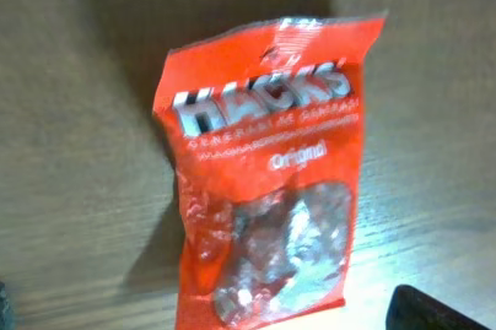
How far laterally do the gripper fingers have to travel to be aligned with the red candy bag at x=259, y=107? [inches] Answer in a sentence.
My estimate is 1 inch to the right.
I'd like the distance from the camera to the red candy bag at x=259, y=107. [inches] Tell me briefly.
Roughly 7 inches from the viewpoint.
